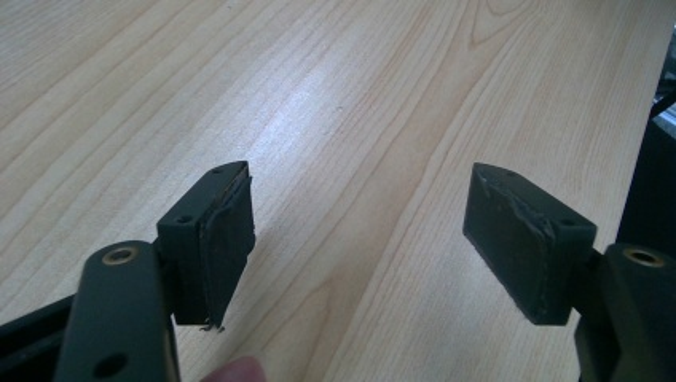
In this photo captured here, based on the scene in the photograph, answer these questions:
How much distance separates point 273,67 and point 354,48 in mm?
41

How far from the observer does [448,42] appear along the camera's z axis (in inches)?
6.95

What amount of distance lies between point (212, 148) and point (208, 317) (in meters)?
0.081

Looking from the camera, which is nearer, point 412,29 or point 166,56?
point 166,56

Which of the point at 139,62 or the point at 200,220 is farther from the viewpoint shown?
the point at 139,62

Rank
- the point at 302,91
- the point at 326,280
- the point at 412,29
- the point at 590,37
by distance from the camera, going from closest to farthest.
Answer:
the point at 326,280, the point at 302,91, the point at 412,29, the point at 590,37

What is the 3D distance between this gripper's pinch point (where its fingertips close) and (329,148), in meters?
0.042

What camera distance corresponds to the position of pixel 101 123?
0.435ft

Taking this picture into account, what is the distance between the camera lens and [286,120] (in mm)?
147

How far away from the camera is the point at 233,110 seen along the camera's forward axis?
0.144 metres

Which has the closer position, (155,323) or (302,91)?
(155,323)

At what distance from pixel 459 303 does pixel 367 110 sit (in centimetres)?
8.9

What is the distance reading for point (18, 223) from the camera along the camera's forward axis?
0.117 metres

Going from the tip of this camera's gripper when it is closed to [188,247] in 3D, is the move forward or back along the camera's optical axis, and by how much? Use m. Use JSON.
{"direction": "back", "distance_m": 0.039}

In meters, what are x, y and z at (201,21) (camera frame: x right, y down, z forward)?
(-0.062, -0.077, 0.156)

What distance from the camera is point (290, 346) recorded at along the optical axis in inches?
4.68

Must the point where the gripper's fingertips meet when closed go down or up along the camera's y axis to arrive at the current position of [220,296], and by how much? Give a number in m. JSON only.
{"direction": "down", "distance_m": 0.029}

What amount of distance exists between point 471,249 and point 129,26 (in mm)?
173

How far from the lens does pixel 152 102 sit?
139 millimetres

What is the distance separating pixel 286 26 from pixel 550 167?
0.141 metres

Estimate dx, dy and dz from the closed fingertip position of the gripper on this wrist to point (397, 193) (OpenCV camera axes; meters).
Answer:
(0.020, 0.006, 0.037)

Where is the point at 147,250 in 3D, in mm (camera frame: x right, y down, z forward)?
(-38, 12, 69)

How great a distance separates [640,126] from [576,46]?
5.4 cm

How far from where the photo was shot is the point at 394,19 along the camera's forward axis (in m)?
0.176

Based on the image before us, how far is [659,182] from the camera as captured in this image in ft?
0.563

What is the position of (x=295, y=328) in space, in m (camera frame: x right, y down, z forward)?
(-0.015, 0.048, 0.121)

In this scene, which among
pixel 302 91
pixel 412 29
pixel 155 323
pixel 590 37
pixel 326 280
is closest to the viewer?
pixel 155 323
